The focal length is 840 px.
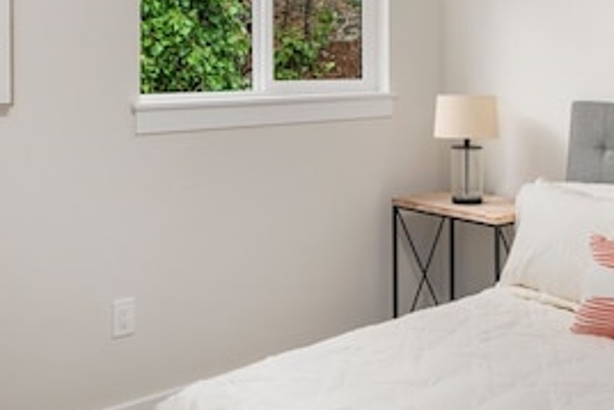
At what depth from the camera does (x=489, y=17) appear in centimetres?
385

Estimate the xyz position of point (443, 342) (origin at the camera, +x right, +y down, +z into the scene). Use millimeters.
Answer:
(407, 402, 2522)

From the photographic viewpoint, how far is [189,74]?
3.51 m

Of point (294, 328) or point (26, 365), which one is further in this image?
point (294, 328)

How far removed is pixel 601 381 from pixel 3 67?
2.12m

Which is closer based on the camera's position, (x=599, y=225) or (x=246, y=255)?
(x=599, y=225)

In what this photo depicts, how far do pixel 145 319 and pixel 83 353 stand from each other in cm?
25

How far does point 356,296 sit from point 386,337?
1379 mm

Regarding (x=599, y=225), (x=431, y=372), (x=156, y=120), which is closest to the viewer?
(x=431, y=372)

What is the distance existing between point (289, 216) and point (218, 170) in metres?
0.40

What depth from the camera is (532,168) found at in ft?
12.4

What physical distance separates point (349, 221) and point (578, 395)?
1882mm

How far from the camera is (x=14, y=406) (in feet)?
10.3

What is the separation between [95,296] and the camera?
326cm

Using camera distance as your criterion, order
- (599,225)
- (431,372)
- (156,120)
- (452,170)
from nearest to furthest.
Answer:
(431,372)
(599,225)
(156,120)
(452,170)

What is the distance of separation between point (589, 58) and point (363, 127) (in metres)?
1.07

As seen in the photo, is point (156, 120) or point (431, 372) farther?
point (156, 120)

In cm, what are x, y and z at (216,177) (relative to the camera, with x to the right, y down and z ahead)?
(-35, -12, 347)

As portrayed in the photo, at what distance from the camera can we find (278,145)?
362 centimetres

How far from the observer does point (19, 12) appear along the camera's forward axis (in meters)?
2.95

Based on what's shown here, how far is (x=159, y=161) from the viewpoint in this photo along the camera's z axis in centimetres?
332

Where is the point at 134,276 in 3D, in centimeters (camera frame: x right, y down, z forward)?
(-64, 26, 333)

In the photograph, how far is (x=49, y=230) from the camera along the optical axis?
3.12 meters
